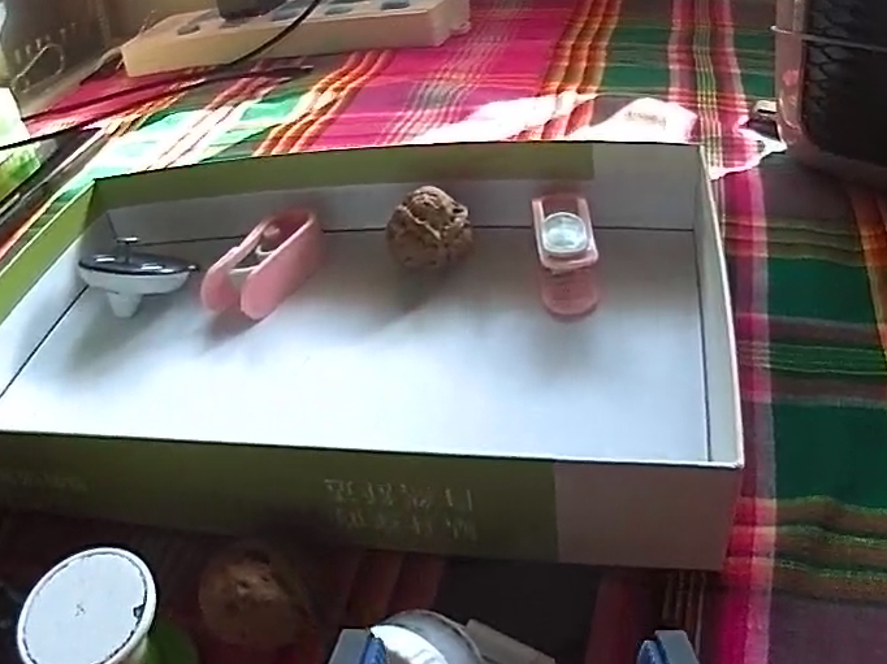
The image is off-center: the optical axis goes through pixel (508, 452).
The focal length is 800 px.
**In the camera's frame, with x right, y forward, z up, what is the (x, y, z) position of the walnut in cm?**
(-2.3, 24.6, 7.1)

